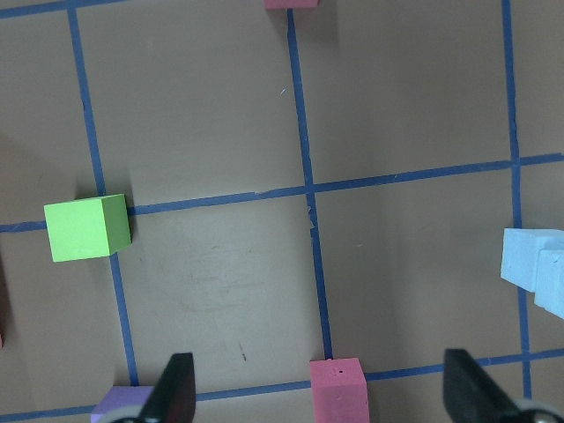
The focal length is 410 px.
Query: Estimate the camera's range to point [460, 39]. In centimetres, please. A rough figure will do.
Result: Close to 46 cm.
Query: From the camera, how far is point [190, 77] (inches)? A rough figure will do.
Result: Looks like 18 in.
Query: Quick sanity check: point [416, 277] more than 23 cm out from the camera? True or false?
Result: True
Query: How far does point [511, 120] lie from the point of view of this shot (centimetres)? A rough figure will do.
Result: About 47 cm from the camera.
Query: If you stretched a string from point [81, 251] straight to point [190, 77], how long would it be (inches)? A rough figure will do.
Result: Somewhere around 9 in.
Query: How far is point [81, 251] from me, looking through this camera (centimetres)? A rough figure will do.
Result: Point [81, 251] sits about 42 cm away.
